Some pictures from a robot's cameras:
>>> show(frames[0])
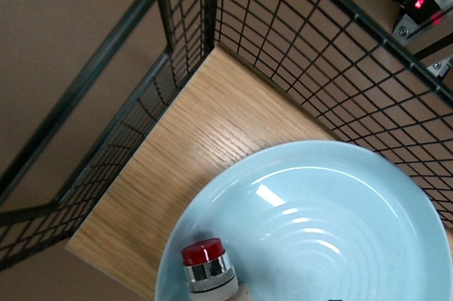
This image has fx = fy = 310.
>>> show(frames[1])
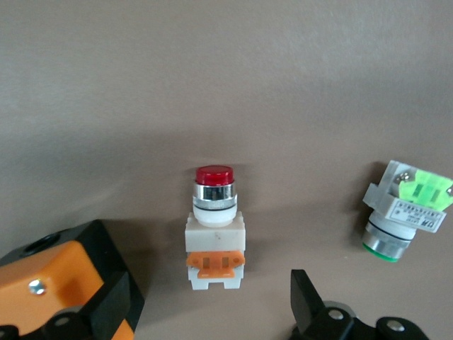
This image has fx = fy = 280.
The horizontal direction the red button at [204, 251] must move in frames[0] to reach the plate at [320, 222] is right.
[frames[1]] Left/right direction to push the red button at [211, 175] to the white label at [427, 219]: right.
